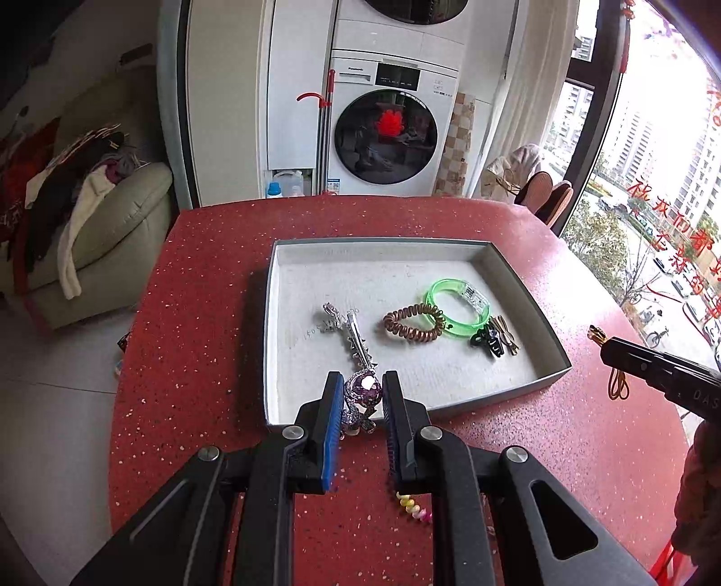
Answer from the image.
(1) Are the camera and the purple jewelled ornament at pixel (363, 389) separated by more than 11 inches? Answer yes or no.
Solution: no
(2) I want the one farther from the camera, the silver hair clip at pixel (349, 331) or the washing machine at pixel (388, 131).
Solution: washing machine
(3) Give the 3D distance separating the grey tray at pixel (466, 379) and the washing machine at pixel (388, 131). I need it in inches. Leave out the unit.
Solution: 48.1
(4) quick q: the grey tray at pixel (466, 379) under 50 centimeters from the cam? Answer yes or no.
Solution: yes
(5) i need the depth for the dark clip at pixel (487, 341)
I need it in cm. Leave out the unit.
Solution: 26.4
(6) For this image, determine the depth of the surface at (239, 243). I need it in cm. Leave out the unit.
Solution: 35.0
